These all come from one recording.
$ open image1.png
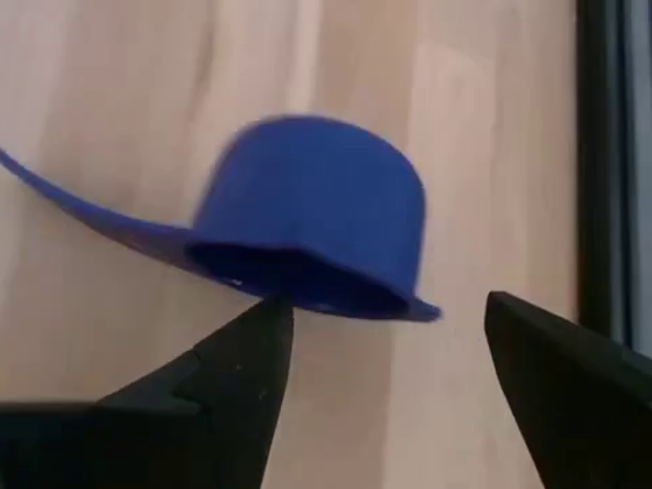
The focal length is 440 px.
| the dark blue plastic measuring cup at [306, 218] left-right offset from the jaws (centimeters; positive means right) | -2.0 |
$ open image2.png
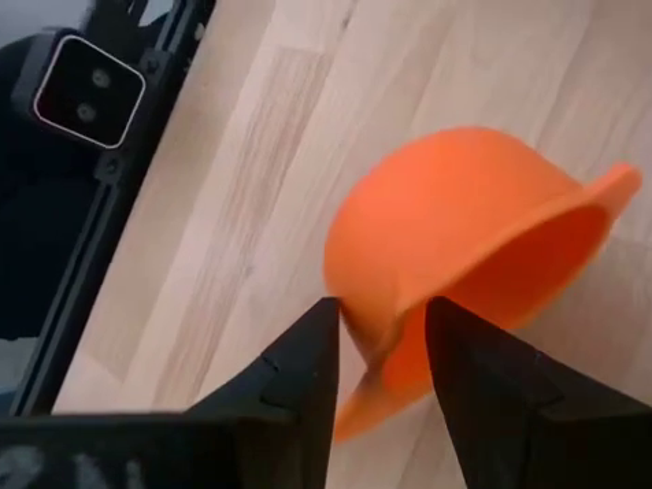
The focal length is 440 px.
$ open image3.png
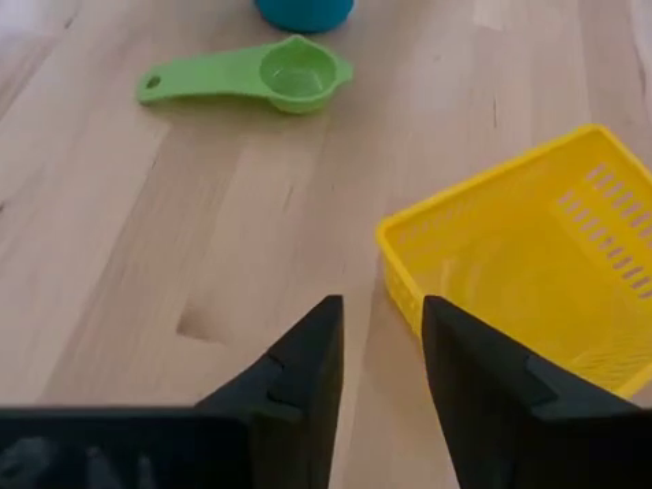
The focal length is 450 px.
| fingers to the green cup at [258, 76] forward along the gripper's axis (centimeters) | 19.4 |
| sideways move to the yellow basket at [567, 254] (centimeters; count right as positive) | 12.0 |
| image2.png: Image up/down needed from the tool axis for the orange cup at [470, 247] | up |
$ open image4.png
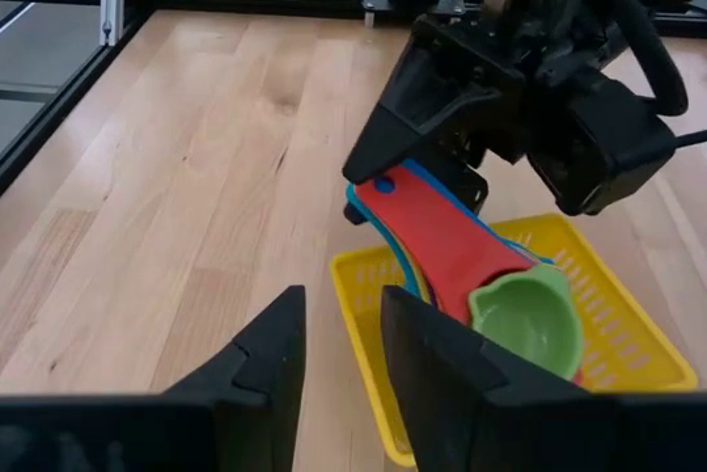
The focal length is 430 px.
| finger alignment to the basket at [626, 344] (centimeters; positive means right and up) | 16.5, -8.3 |
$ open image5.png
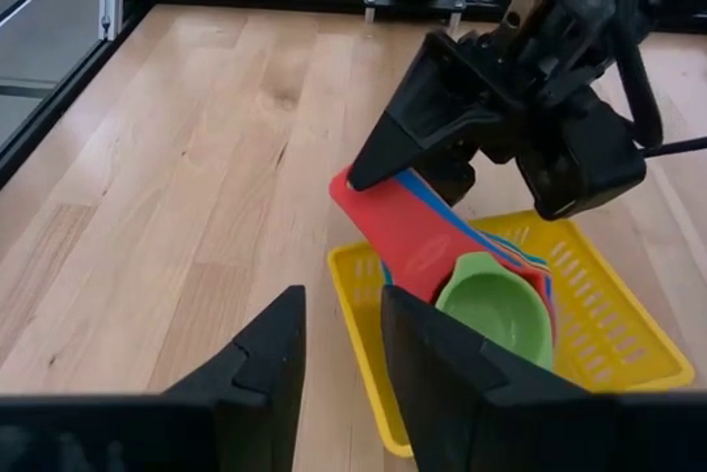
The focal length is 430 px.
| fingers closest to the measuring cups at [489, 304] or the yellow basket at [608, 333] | measuring cups |
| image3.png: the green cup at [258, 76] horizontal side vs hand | left |
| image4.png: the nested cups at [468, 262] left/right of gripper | right |
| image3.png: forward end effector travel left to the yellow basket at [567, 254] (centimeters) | 14.7 |
